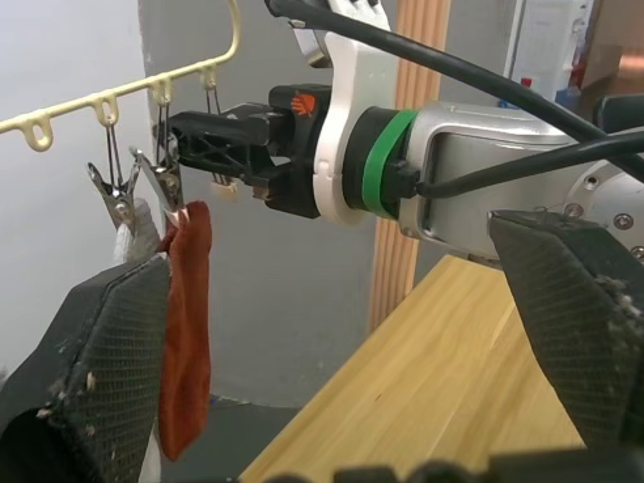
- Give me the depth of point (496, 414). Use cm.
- It's 40.4 cm away.
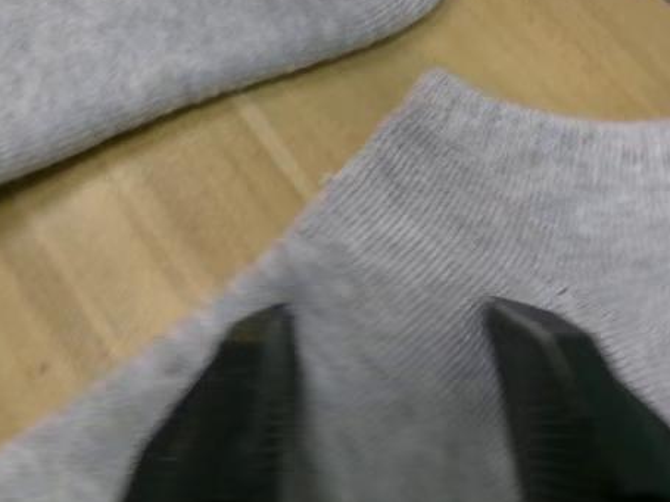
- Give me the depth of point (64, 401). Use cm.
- It's 9.6 cm away.
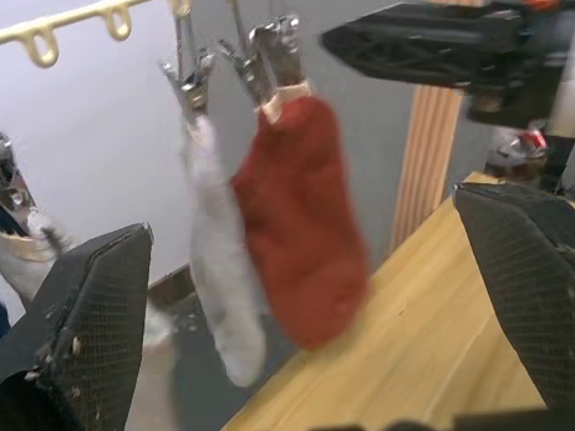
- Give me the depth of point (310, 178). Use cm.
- It's 28.8 cm away.
